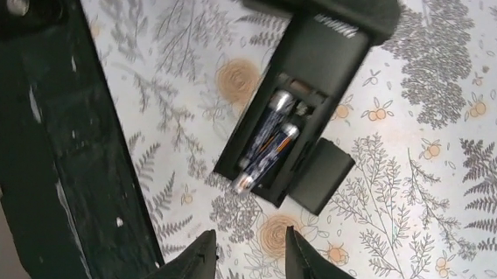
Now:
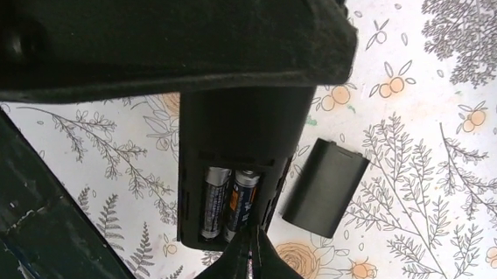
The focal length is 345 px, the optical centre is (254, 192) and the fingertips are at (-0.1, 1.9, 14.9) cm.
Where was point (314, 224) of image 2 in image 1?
[307, 200]
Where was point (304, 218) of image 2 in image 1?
[301, 193]
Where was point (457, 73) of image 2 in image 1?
[421, 116]
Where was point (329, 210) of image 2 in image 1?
[321, 191]
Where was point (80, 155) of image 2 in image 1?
[143, 107]
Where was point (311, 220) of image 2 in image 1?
[306, 196]
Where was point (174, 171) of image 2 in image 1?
[210, 137]
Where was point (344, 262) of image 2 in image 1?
[323, 243]
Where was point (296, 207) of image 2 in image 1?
[296, 184]
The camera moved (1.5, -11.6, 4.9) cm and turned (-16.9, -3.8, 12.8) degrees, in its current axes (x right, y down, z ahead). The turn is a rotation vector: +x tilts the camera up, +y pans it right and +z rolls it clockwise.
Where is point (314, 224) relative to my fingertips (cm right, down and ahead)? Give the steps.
In image 1: (307, 200)
Lens distortion: small
With the camera's turn undone = (307, 200) rotated by (16.9, 3.8, -12.8) degrees = (322, 81)
Parallax in y = 81 - 224 = -143 px
Pixels from centre = 81 - 192 = -111 px
Depth = (focal length · move down - pixels from centre · move ahead) / parallax = (345 · (-11.6) - (-111) · 4.9) / (-143) = (-4002 - (-543.9)) / (-143) = -3458.1 / (-143) = 24.2 cm
Right of the camera = (x - centre x) · depth / focal length = (314 - 254) · 24.2 / 345 = 4.2 cm
Down from the camera = (y - centre y) · depth / focal length = (224 - 192) · 24.2 / 345 = 2.2 cm
From the fingertips = (right, down, depth) - fingertips = (4.2, 2.2, 24.2) - (-0.1, 1.9, 14.9) = (4.3, 0.3, 9.3) cm
Between the fingers? no
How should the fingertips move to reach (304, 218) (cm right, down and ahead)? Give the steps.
In image 1: (301, 193)
Lens distortion: small
With the camera's turn undone = (301, 193) rotated by (16.9, 3.8, -12.8) degrees = (315, 74)
Parallax in y = 74 - 218 = -144 px
Pixels from centre = 74 - 192 = -118 px
Depth = (focal length · move down - pixels from centre · move ahead) / parallax = (345 · (-11.6) - (-118) · 4.9) / (-144) = (-4002 - (-578.2)) / (-144) = -3423.8 / (-144) = 23.8 cm
Right of the camera = (x - centre x) · depth / focal length = (304 - 254) · 23.8 / 345 = 3.4 cm
Down from the camera = (y - centre y) · depth / focal length = (218 - 192) · 23.8 / 345 = 1.8 cm
From the fingertips = (right, down, depth) - fingertips = (3.4, 1.8, 23.8) - (-0.1, 1.9, 14.9) = (3.5, -0.1, 8.9) cm
Between the fingers? no
